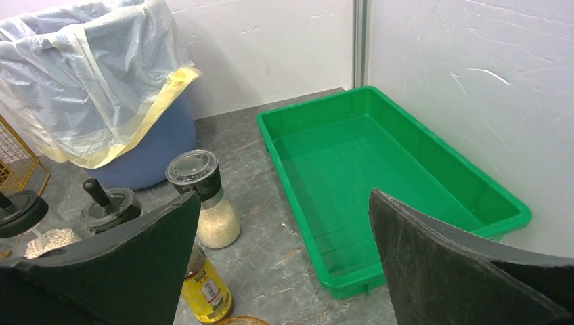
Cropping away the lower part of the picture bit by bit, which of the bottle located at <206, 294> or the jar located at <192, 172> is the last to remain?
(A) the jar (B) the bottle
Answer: A
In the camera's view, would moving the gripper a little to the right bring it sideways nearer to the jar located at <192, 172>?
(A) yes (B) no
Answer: B
